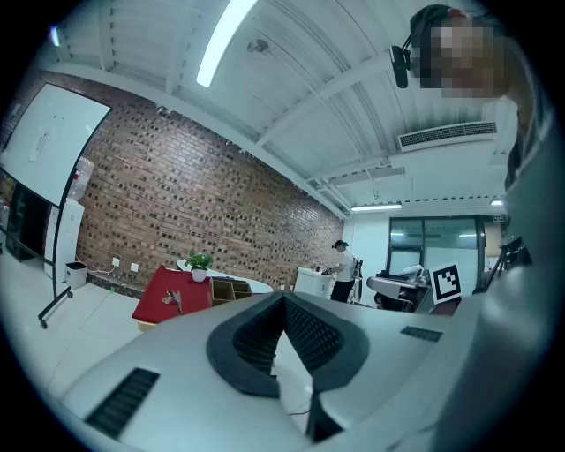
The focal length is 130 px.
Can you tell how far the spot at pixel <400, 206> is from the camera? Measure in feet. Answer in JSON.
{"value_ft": 8.9}
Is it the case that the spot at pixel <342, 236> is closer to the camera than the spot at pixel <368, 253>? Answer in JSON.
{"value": false}
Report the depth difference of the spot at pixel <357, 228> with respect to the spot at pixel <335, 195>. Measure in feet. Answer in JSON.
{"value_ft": 2.9}
